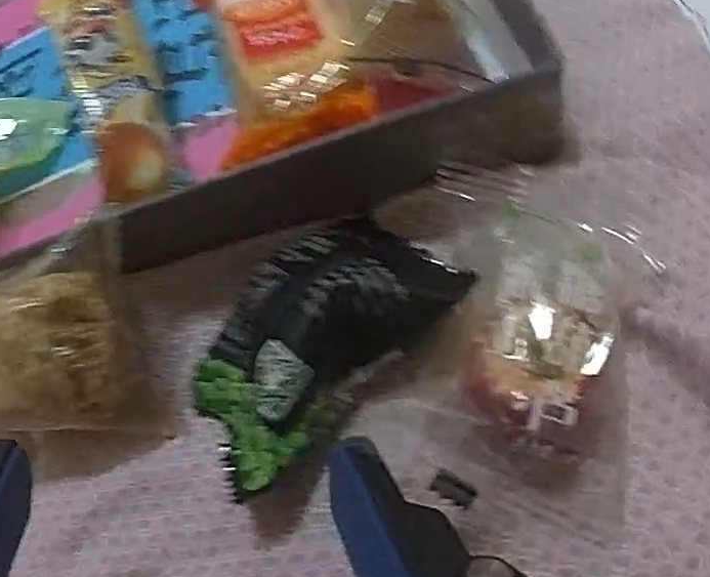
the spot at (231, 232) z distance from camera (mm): 170
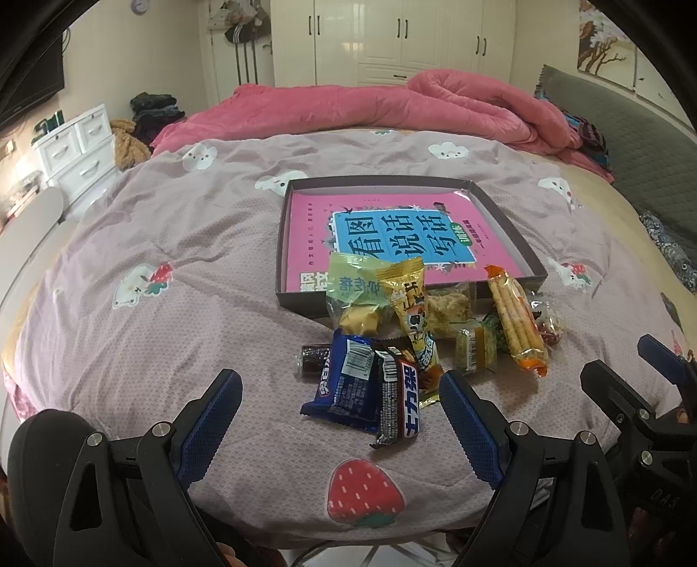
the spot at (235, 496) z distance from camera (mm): 154
